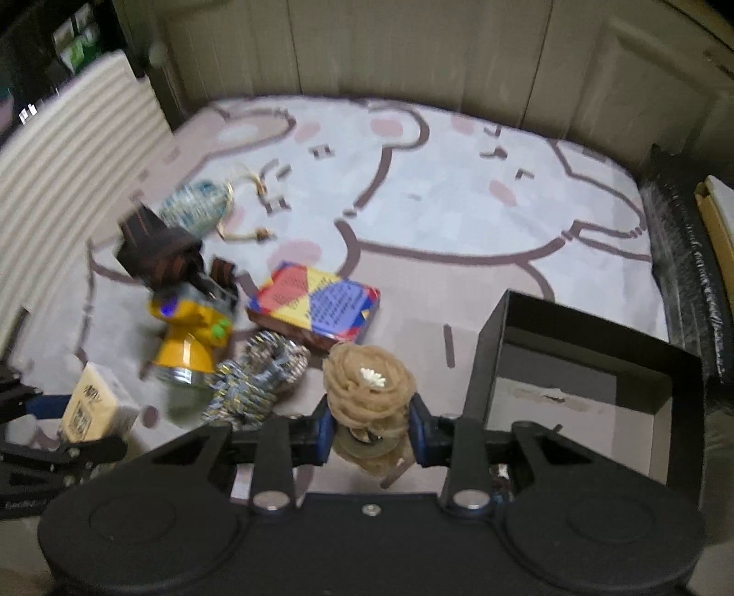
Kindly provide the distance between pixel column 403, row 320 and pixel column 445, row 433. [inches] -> 5.8in
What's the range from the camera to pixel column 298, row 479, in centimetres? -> 17.9cm
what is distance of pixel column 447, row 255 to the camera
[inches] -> 10.2in
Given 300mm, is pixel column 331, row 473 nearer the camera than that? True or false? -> true
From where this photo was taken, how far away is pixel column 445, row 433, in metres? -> 0.090m
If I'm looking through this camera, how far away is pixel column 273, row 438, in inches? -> 3.1in
